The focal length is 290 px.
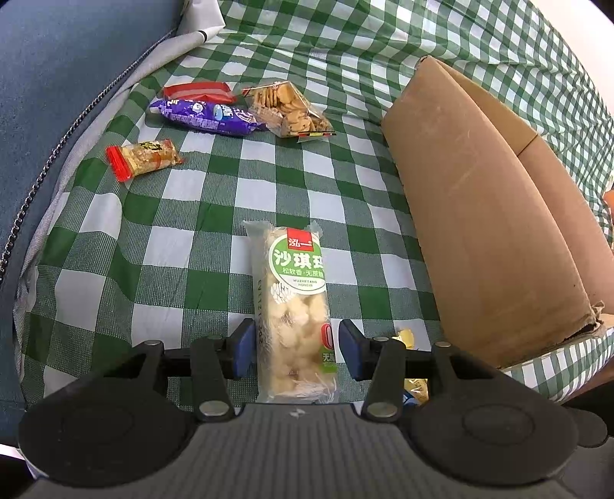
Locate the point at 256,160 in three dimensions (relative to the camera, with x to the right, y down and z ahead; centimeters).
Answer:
(-4.0, -8.8, 25.1)

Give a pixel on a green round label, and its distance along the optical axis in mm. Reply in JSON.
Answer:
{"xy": [298, 263], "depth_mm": 162}

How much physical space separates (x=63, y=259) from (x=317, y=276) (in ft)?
0.509

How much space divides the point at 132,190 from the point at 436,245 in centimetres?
26.5

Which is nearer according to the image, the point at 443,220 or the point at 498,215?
the point at 498,215

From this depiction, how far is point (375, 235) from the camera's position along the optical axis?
251 mm

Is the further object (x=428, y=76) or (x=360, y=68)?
(x=360, y=68)

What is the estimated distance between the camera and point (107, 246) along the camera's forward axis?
14.2 cm

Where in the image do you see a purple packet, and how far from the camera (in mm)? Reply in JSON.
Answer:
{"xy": [205, 117], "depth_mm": 235}

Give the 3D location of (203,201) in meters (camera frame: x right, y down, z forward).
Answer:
(-0.074, -0.042, 0.208)

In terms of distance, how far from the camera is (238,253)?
0.641 feet

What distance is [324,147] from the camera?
298 millimetres

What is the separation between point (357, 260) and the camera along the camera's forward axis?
0.229 meters

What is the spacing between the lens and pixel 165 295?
0.162 metres

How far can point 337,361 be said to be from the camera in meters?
0.176

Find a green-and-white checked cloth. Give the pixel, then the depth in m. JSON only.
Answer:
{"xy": [230, 215], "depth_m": 0.209}

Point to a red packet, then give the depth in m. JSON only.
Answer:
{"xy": [198, 91], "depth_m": 0.264}

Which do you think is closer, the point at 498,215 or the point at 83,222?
the point at 83,222

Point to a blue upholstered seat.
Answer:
[58,77]

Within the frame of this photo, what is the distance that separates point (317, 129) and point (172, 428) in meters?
0.284

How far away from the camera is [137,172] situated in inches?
6.89
